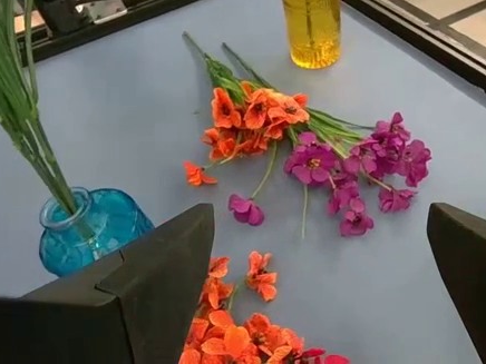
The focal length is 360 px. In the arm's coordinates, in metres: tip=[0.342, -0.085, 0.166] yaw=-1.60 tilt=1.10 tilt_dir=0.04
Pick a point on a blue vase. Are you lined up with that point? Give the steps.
Blue vase: at (83, 236)
Where the gripper would land if lowered vertically: (348, 363)
Error right in the image ~ -0.151 m
Error up in the image ~ 0.050 m
Image right, in the arm's axes = (cos(yaw), sin(yaw)) = (cos(-1.60), sin(-1.60)) = (-0.029, -1.000)
Image up, in the arm's axes = (-sin(yaw), cos(yaw)) = (1.000, -0.029)
Move = error right * image right + error up * image up = -0.151 * (-0.029, -1.000) + 0.050 * (1.000, -0.029) = (0.054, 0.150) m
New position = tip + move = (0.342, -0.085) + (0.054, 0.150) = (0.396, 0.065) m
Length of the move = sqrt(0.054**2 + 0.150**2) = 0.159 m
Lined up (within 0.02 m)? 0.159 >= 0.02, so no
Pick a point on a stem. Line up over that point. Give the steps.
Stem: at (273, 153)
Where the gripper would land if lowered vertically: (348, 363)
Error right in the image ~ -0.056 m
Error up in the image ~ 0.182 m
Image right, in the arm's axes = (cos(yaw), sin(yaw)) = (cos(-1.60), sin(-1.60)) = (-0.029, -1.000)
Image up, in the arm's axes = (-sin(yaw), cos(yaw)) = (1.000, -0.029)
Move = error right * image right + error up * image up = -0.056 * (-0.029, -1.000) + 0.182 * (1.000, -0.029) = (0.184, 0.051) m
New position = tip + move = (0.342, -0.085) + (0.184, 0.051) = (0.526, -0.034) m
Length of the move = sqrt(0.184**2 + 0.051**2) = 0.191 m
Lined up to begin with (within 0.02 m)? 0.191 >= 0.02, so no
